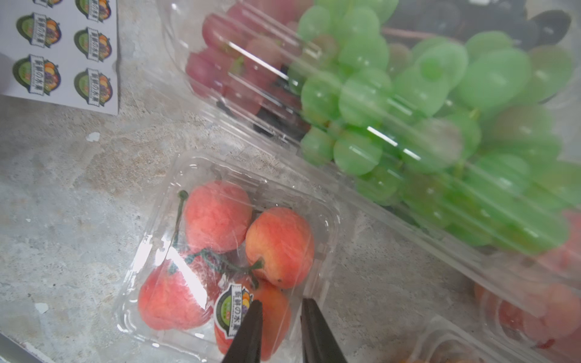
Q: How far must the fingertips go to be at the round sticker @ column 233, row 306?
A: Something like 0.031 m.
